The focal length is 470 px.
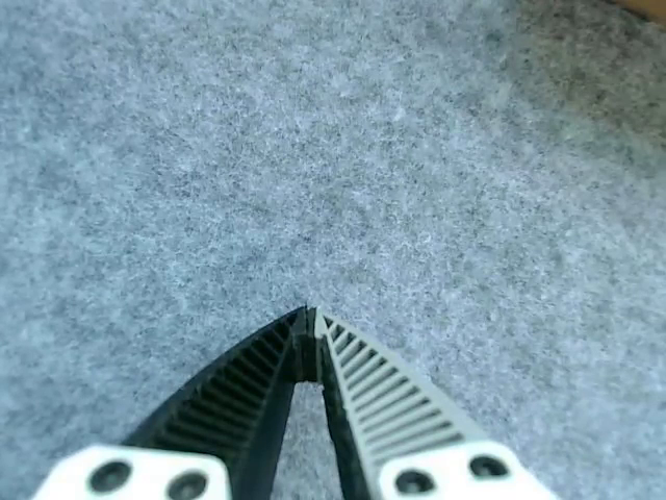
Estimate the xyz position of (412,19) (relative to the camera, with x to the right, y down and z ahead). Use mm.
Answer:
(24, -68, 139)

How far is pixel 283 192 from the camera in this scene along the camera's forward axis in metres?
0.132

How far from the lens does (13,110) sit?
12.4 centimetres

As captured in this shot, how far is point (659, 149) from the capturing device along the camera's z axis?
14.7cm

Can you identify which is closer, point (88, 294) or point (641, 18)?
point (88, 294)

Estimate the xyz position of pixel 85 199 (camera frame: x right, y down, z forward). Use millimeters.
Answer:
(-65, -13, 125)

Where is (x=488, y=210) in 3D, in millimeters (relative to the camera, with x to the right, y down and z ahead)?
(46, -11, 139)

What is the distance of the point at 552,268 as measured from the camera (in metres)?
0.140

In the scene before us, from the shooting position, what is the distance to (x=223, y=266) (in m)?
0.129

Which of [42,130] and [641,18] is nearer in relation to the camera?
[42,130]

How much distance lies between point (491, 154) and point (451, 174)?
1.4 cm

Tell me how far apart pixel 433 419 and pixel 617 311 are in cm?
9.0

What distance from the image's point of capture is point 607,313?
0.466ft

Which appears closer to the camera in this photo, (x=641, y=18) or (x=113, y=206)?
(x=113, y=206)

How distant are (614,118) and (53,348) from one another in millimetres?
174

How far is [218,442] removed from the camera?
83 mm

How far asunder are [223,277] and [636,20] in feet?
0.495

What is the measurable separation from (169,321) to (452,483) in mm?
85

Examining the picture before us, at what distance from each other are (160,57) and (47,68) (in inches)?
1.17

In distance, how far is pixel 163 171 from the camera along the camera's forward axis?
0.421 ft

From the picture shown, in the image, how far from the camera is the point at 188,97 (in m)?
0.129
